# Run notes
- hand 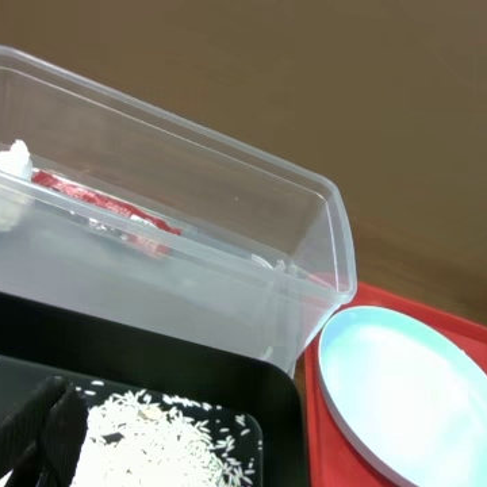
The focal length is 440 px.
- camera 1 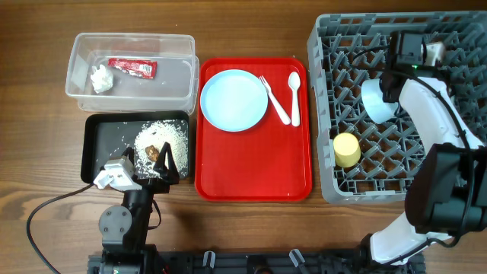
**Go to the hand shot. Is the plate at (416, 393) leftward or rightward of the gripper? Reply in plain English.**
Easy: right.

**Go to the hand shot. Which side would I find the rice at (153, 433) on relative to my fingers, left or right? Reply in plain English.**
Easy: left.

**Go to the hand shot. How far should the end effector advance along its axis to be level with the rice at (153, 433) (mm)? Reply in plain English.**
Around 107 millimetres to go.

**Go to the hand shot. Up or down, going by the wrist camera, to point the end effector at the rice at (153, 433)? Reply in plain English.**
Should be down.

